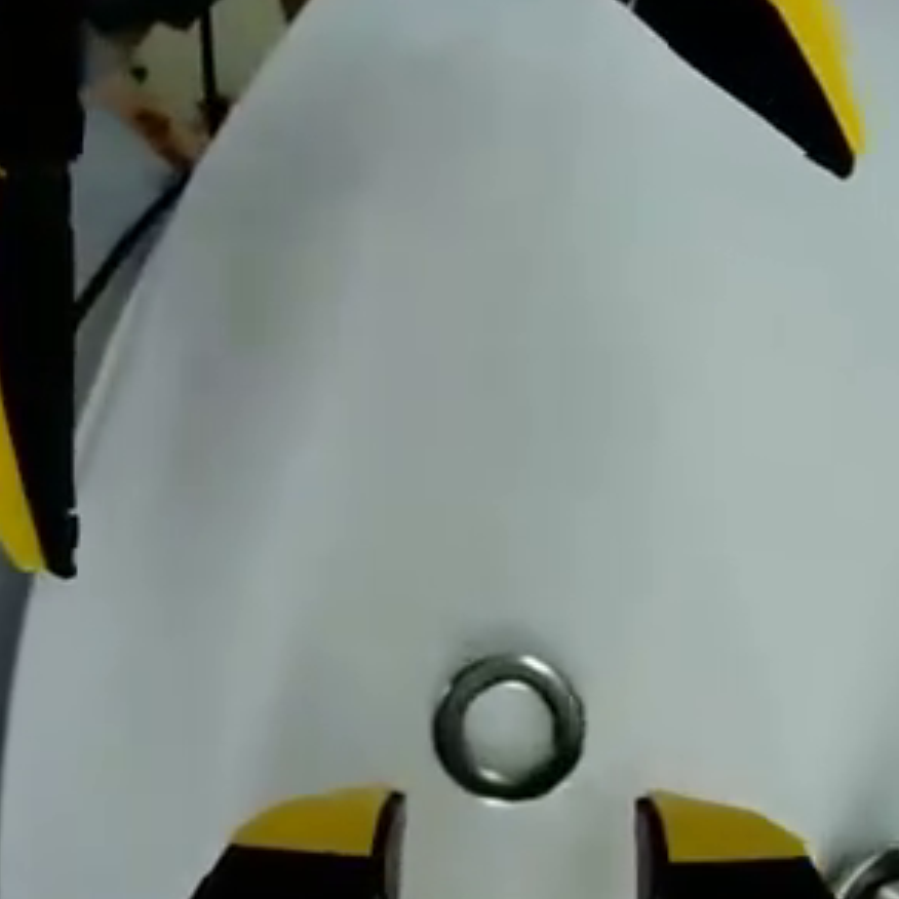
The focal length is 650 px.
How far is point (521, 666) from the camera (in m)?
0.150
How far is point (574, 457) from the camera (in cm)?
16.1
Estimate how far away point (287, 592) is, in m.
0.155
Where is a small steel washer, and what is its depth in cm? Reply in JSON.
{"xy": [494, 669], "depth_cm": 15.0}
